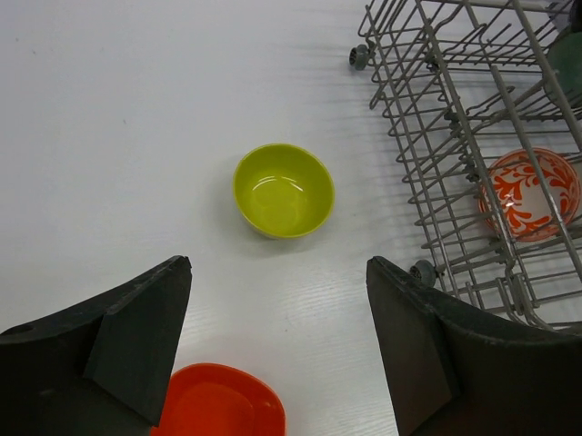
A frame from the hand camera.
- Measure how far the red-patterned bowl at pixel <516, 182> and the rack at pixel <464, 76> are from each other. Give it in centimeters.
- Around 21.9 cm, point to point.
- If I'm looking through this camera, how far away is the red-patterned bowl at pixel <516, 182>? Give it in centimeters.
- Roughly 47.4 cm from the viewpoint.
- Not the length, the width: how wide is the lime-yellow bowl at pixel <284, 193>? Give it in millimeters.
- About 113 mm.
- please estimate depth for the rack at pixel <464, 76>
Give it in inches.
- Maybe 23.0 in.
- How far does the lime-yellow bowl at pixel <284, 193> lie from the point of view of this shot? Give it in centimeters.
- 43.3 cm, roughly.
